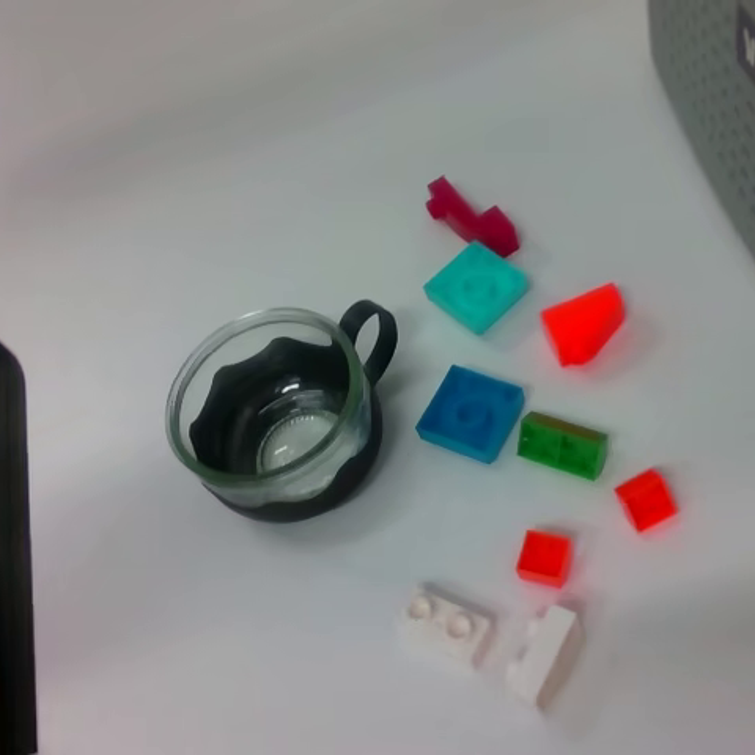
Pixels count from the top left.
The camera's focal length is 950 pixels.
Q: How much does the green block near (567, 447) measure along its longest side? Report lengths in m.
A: About 0.033m
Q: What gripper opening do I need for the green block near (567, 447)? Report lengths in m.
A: About 0.017m
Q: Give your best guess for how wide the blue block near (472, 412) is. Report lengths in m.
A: About 0.033m
